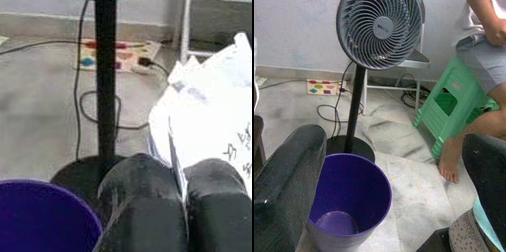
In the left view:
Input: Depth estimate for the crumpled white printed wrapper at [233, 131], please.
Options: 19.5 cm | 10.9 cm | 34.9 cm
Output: 10.9 cm
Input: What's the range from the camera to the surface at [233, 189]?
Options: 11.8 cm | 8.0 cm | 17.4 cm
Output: 8.0 cm
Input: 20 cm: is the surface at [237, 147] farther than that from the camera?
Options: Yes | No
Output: No
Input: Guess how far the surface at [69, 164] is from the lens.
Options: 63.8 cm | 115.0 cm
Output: 115.0 cm
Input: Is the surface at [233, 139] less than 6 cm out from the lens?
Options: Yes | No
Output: No
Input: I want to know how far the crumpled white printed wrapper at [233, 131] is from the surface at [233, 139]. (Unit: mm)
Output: 2 mm
